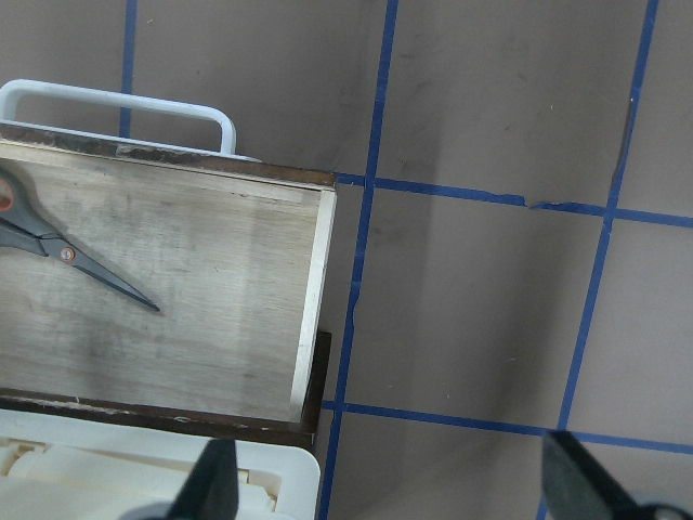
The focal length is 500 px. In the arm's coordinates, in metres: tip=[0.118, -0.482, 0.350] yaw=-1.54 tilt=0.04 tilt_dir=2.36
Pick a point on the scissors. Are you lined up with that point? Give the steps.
Scissors: pixel (25, 232)
Where the gripper would land: (372, 274)
Error right in the picture ≈ -0.270 m
Error up in the picture ≈ 0.054 m
Picture right, in the arm's axes = (cos(yaw), sin(yaw)) = (cos(-1.54), sin(-1.54)) = (0.031, -1.000)
Picture up, in the arm's axes = (-sin(yaw), cos(yaw)) = (1.000, 0.031)
Move = error right × picture right + error up × picture up = -0.270 × (0.031, -1.000) + 0.054 × (1.000, 0.031) = (0.046, 0.272) m
Target = tip + move = (0.118, -0.482) + (0.046, 0.272) = (0.164, -0.210) m
Length of the move = √(0.046² + 0.272²) = 0.276 m
Lined up (within 0.02 m)? 0.276 ≥ 0.02, so no
